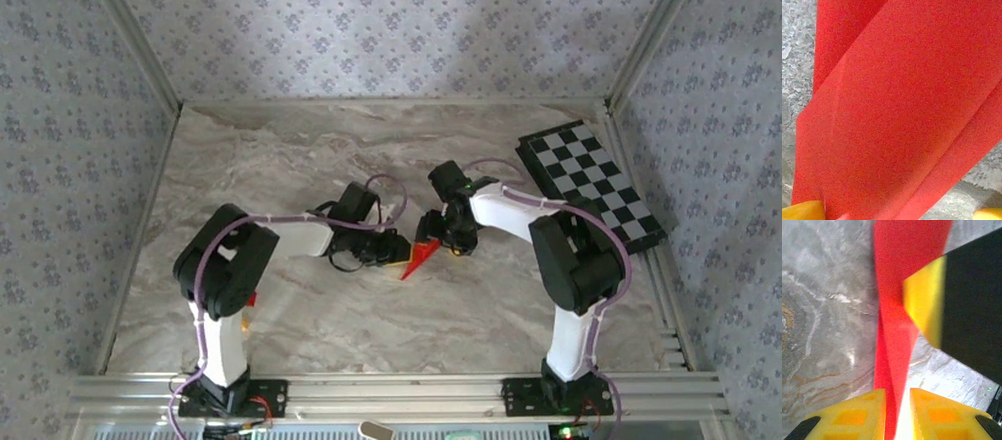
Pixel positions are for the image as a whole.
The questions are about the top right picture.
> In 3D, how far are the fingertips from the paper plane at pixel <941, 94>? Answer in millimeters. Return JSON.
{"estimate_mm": 49}
